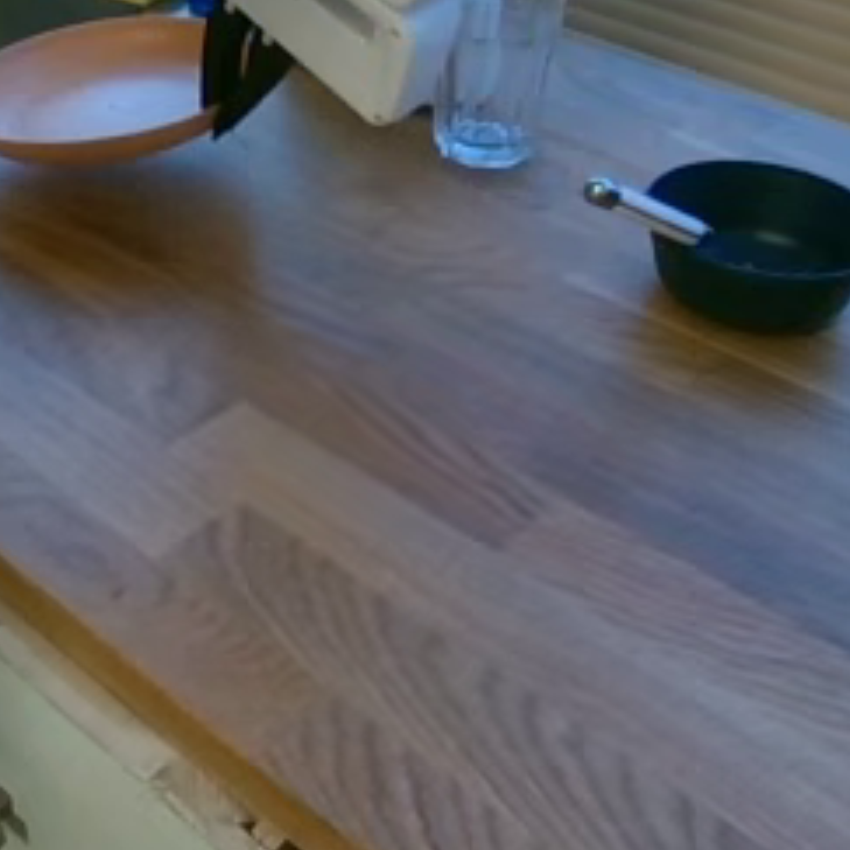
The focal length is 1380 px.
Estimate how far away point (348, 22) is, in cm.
67.0
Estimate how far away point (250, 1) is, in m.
0.70
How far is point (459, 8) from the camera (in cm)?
65.4
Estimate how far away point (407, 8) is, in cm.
62.0
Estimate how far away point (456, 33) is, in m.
0.66
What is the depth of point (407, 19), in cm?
63.2
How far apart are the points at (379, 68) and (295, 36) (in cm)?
5.2
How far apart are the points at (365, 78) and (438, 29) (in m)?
0.05
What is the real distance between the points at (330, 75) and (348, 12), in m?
0.04
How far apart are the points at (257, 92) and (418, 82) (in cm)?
11.8
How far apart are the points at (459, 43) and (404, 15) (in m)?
0.05
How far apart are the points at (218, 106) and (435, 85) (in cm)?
14.6
